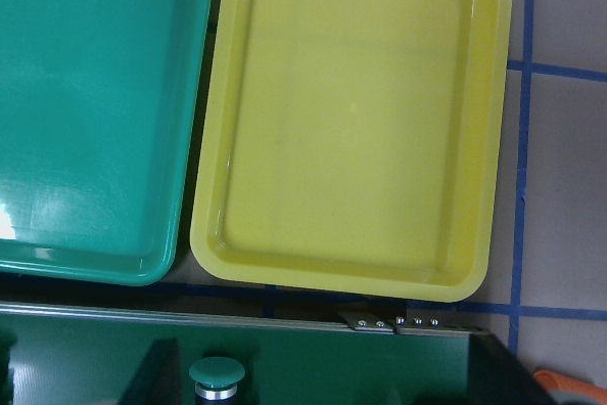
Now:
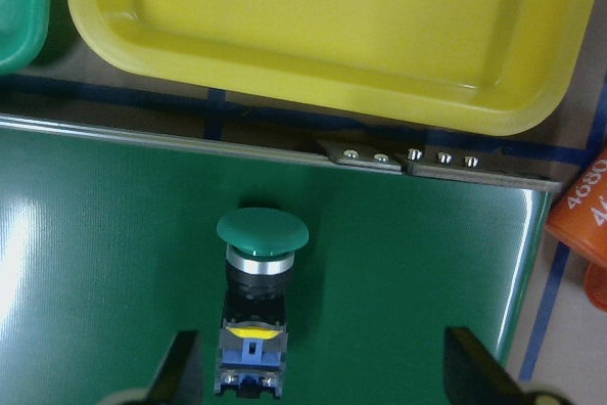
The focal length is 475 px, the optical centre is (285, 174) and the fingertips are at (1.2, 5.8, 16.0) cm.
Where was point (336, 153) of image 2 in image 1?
[353, 323]
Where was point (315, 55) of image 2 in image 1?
[332, 257]
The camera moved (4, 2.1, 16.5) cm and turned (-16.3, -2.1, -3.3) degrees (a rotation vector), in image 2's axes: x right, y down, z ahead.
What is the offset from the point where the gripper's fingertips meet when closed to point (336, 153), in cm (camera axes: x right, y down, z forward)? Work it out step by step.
Same point in image 1: (353, 323)
Lens distortion: small
Corrected for the turn = (353, 323) rotated by (16.3, 2.1, 3.3) degrees = (363, 188)
Shift in y = 188 − 153 = 35 px
Pixels from centre = 188 − 174 = 14 px
Depth = (focal length × move down − pixels from centre × move ahead) ÷ shift = (475 × 2.1 − 14 × 16.5) ÷ 35 = (997.5 − 231) ÷ 35 = 766.5 ÷ 35 = 21.9 cm
Right of the camera = (x − centre x) × depth ÷ focal length = (336 − 285) × 21.9 ÷ 475 = 2.4 cm
Down from the camera = (y − centre y) × depth ÷ focal length = (153 − 174) × 21.9 ÷ 475 = -1.0 cm
Offset = (right, down, depth) − fingertips = (2.4, -1.0, 21.9) − (1.2, 5.8, 16.0) = (1.2, -6.8, 5.9) cm
Between the fingers? no
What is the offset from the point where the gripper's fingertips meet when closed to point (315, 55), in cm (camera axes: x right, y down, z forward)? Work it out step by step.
Same point in image 1: (332, 257)
Lens distortion: small
Corrected for the turn = (332, 257) rotated by (16.3, 2.1, 3.3) degrees = (348, 124)
Shift in y = 124 − 55 = 69 px
Pixels from centre = 124 − 174 = -50 px
Depth = (focal length × move down − pixels from centre × move ahead) ÷ shift = (475 × 2.1 − (-50) × 16.5) ÷ 69 = (997.5 − (-825)) ÷ 69 = 1822.5 ÷ 69 = 26.4 cm
Right of the camera = (x − centre x) × depth ÷ focal length = (315 − 285) × 26.4 ÷ 475 = 1.7 cm
Down from the camera = (y − centre y) × depth ÷ focal length = (55 − 174) × 26.4 ÷ 475 = -6.6 cm
Offset = (right, down, depth) − fingertips = (1.7, -6.6, 26.4) − (1.2, 5.8, 16.0) = (0.5, -12.4, 10.4) cm
Between the fingers? no
